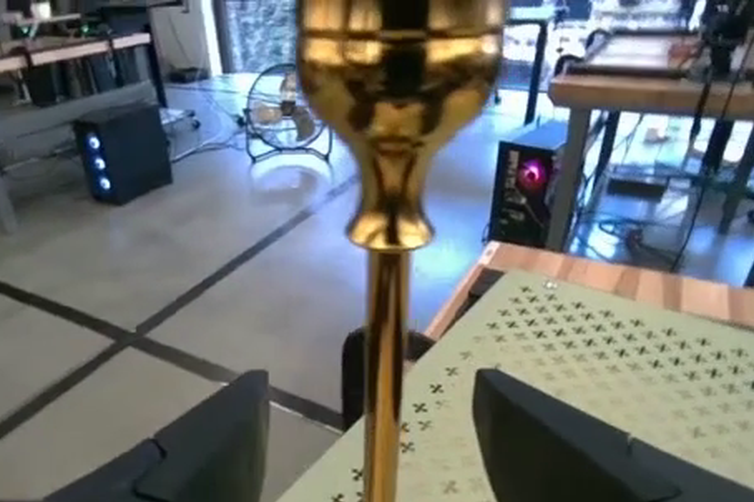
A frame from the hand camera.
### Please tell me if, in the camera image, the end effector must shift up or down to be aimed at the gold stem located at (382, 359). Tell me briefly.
Up in the wrist-cam view.

